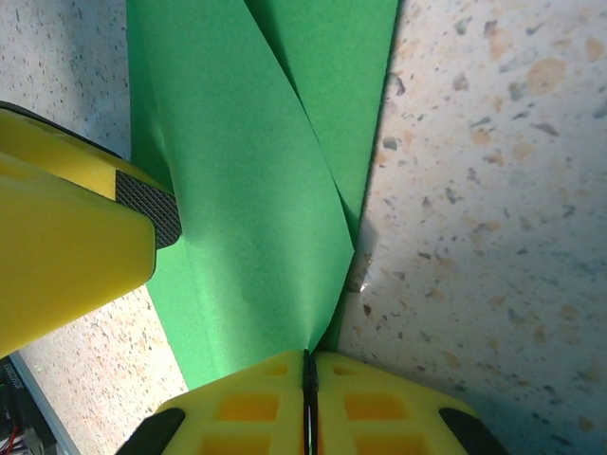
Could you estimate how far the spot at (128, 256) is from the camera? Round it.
Roughly 8 centimetres from the viewpoint.
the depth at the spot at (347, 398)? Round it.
Estimated at 7 centimetres.
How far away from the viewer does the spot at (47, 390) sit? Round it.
It's about 31 centimetres away.
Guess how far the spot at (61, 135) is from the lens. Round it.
About 12 centimetres from the camera.
